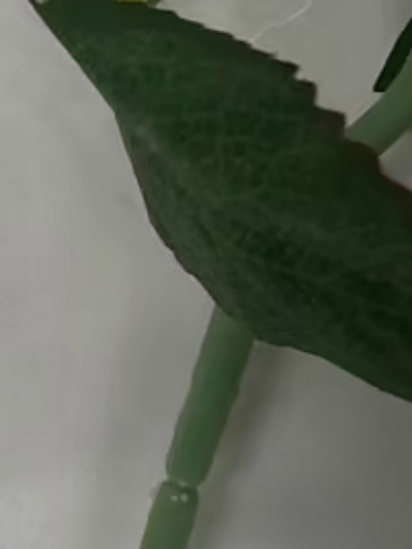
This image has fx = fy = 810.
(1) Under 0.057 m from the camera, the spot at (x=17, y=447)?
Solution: nope
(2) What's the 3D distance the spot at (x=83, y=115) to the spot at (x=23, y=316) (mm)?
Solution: 29
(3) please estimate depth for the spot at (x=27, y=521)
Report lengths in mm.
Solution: 121
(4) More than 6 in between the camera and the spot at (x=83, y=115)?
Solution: nope
